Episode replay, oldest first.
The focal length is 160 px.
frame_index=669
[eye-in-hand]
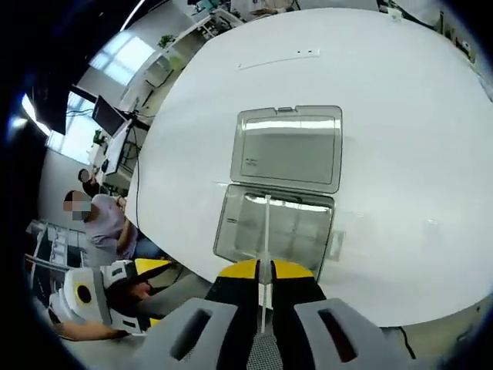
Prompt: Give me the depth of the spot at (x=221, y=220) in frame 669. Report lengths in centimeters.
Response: 24.6 centimeters

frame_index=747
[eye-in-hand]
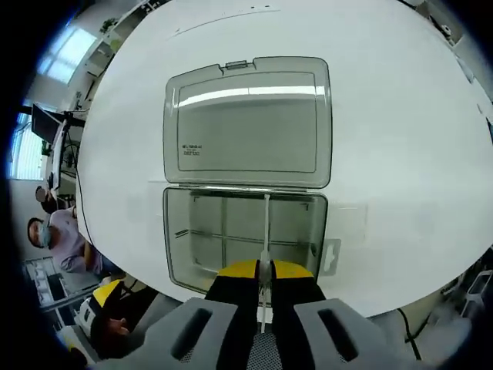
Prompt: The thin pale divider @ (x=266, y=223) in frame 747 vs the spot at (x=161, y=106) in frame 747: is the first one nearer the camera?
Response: yes

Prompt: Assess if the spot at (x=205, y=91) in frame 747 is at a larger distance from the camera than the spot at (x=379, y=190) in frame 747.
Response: no

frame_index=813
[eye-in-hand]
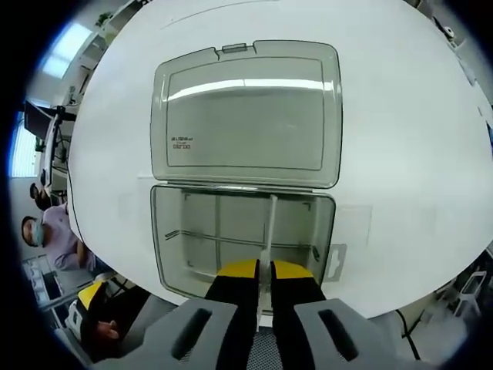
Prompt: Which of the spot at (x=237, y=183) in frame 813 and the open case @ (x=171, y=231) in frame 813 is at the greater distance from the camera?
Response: the open case @ (x=171, y=231) in frame 813

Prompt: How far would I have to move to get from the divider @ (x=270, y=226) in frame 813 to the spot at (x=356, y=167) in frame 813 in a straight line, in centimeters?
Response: 11.1 centimeters

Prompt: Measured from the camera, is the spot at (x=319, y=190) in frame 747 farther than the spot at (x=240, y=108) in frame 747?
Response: yes

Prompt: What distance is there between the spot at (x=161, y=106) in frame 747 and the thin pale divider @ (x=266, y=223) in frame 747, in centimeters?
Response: 25.6 centimeters

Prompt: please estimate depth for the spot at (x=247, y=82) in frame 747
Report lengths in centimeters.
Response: 12.6 centimeters

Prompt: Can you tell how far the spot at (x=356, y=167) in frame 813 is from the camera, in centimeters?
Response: 15.1 centimeters

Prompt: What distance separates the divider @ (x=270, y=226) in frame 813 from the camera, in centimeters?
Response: 16.2 centimeters

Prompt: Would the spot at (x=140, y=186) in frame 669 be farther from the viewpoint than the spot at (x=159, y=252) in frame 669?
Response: no

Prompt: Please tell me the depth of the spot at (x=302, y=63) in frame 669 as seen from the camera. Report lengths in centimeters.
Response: 32.0 centimeters

